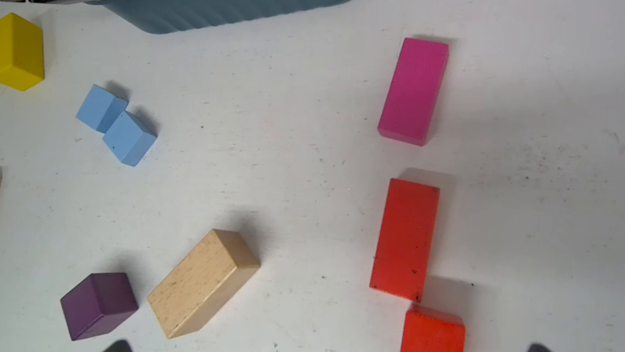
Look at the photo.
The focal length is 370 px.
I'm curious how long the magenta block @ 405,120 is. (in centimetres) Number only.
=> 6.2
Any idea how wide the magenta block @ 405,120 is? (in centimetres) Number only.
=> 3.0
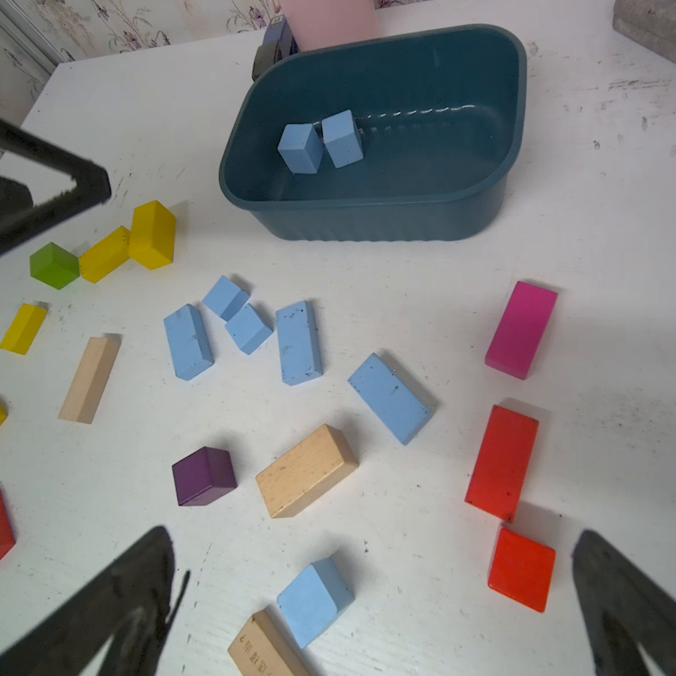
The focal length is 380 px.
Any idea how wide the small cube @ 299,144 is? (in centimetres) Number only.
=> 4.4
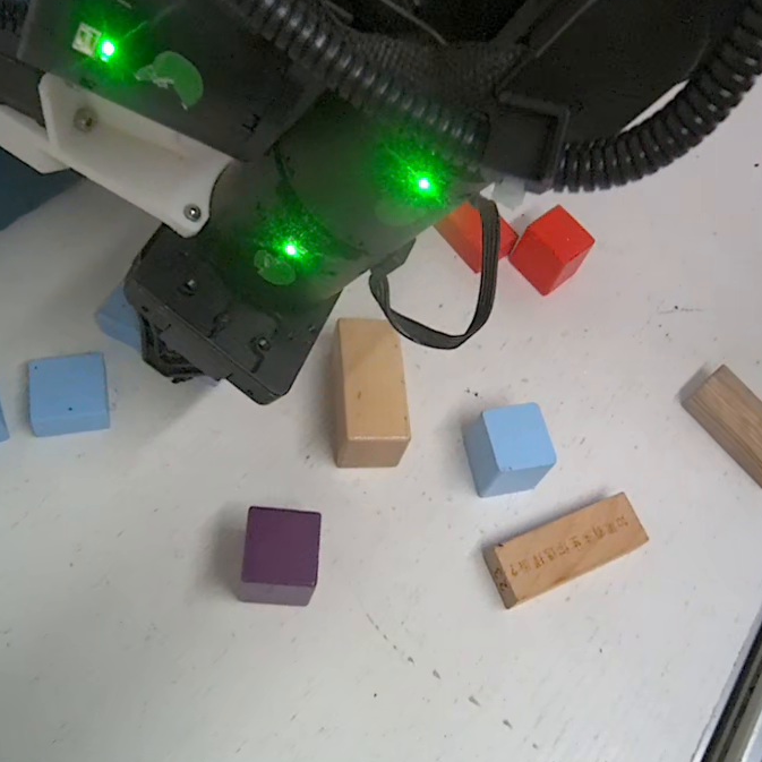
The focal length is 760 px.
Any idea how wide the small matte sky-blue cube @ 505,439 is? (in centimetres) Number only.
=> 3.8
